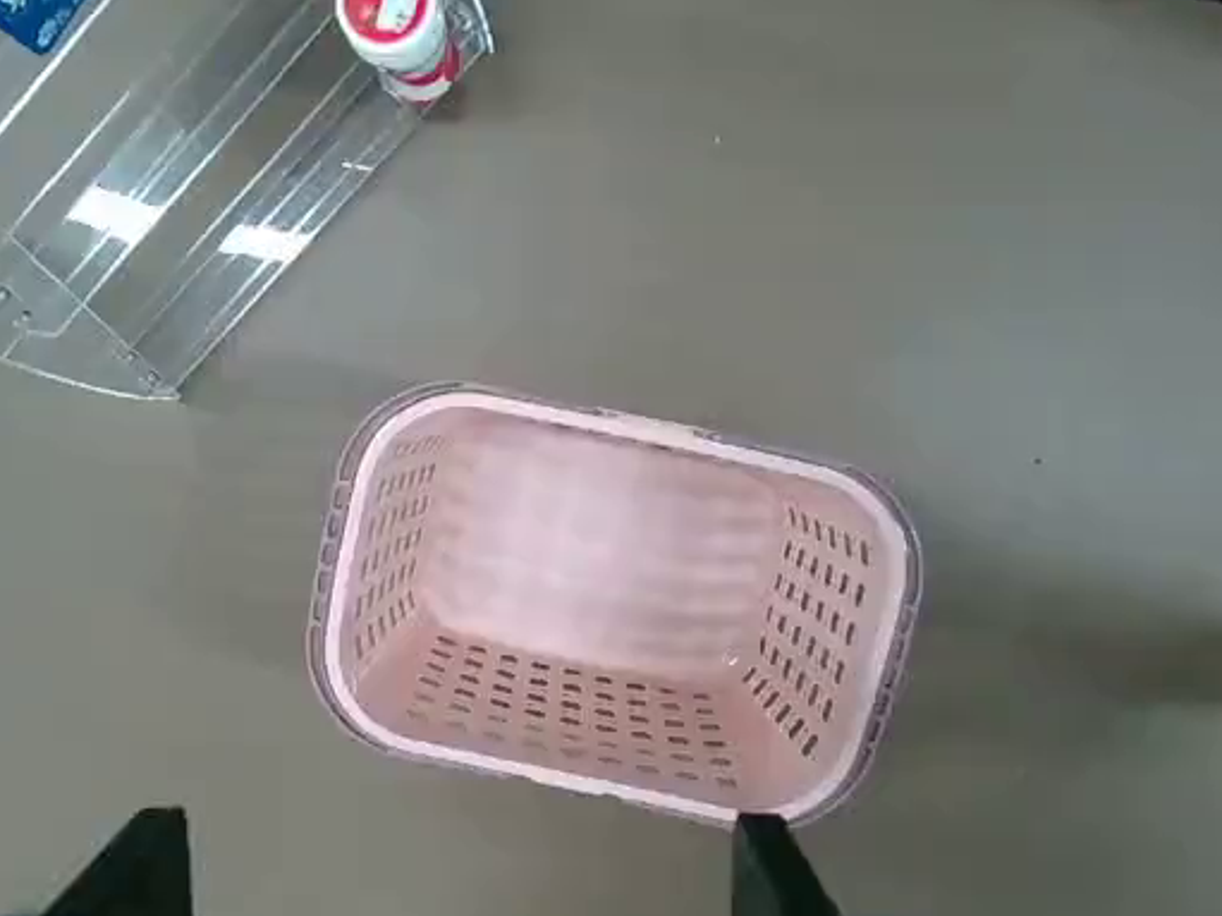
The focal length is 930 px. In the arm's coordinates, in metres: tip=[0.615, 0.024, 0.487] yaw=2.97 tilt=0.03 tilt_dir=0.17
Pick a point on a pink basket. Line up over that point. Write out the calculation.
Pink basket: at (606, 761)
Spot straight below the gripper: (532, 503)
Error right in the picture ≈ 0.045 m
Error up in the picture ≈ -0.130 m
Picture right, in the arm's axes = (cos(yaw), sin(yaw)) = (cos(2.97), sin(2.97)) = (-0.985, 0.171)
Picture up, in the arm's axes = (-sin(yaw), cos(yaw)) = (-0.171, -0.985)
Move = error right × picture right + error up × picture up = 0.045 × (-0.985, 0.171) + (-0.130) × (-0.171, -0.985) = (-0.022, 0.136) m
Target = tip + move = (0.615, 0.024) + (-0.022, 0.136) = (0.593, 0.160) m
Distance to move = √((-0.022)² + 0.136²) = 0.138 m
Lined up already (within 0.02 m)? 0.138 ≥ 0.02, so no
